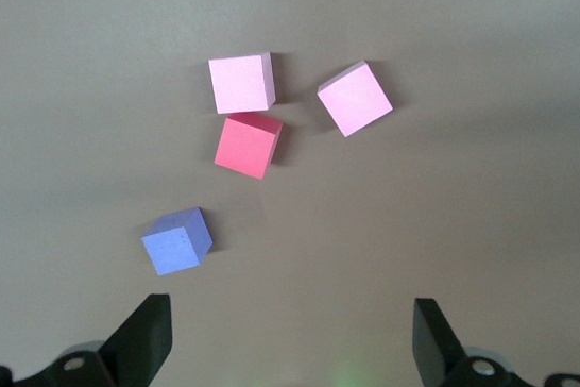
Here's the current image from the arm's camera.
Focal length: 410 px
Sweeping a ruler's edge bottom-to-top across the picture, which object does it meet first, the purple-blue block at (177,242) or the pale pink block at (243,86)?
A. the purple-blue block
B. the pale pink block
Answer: A. the purple-blue block
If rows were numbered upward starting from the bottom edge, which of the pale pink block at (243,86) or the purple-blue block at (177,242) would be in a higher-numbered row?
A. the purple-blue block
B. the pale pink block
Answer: B. the pale pink block
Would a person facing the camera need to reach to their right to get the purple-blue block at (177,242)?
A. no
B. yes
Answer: B. yes
